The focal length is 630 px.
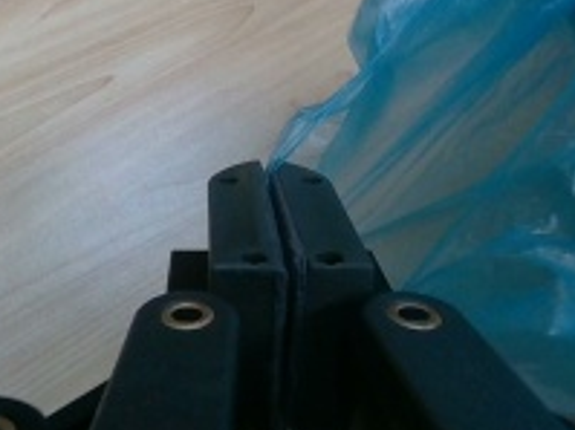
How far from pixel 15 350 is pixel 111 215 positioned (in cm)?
6.7

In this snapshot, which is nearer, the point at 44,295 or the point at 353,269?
the point at 353,269

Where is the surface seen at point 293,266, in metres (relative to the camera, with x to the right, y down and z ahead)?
(0.000, 0.007, 0.086)

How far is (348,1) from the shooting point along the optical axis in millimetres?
377

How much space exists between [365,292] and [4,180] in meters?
0.208

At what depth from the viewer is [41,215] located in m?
0.245

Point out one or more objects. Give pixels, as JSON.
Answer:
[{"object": "bag", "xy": [518, 139]}]

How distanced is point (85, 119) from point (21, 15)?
67mm

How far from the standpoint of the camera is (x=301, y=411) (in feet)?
0.279

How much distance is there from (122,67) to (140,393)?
260 millimetres

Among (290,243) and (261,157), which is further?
(261,157)

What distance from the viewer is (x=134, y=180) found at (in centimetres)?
26.8

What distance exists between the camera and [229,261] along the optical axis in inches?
3.24

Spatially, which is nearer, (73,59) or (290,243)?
(290,243)

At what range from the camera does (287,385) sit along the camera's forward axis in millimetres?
85

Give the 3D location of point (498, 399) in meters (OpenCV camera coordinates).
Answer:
(0.019, 0.017, 0.062)

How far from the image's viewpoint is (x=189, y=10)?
328 mm

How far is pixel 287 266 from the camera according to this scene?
8.7cm
